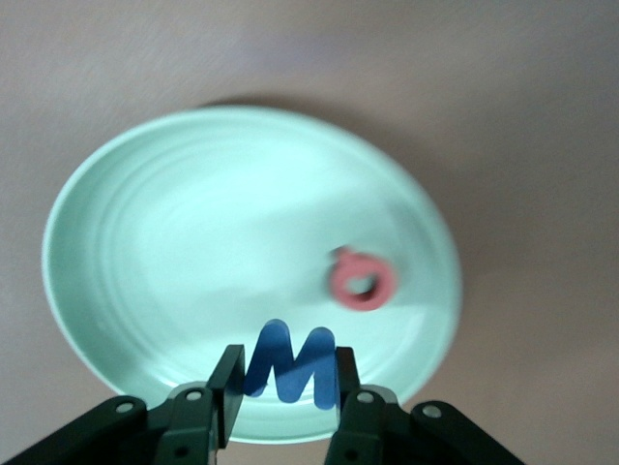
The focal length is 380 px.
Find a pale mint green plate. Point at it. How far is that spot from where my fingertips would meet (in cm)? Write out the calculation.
Where the fingertips would meet: at (289, 378), depth: about 16.4 cm
Pale mint green plate: at (145, 243), depth: about 19.4 cm
Forward = object depth - fingertip depth = 19.4 - 16.4 = 3.0 cm
Right of the fingertips: about -7.6 cm
Down from the fingertips: about -5.9 cm
Distance = sqrt(forward^2 + right^2 + down^2) = sqrt(3.0^2 + (-7.6)^2 + (-5.9)^2) = 10.1 cm
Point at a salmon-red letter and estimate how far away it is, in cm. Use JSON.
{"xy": [363, 281], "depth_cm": 19.6}
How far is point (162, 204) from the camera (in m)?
0.183
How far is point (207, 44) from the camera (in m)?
0.153
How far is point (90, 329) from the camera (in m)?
0.203
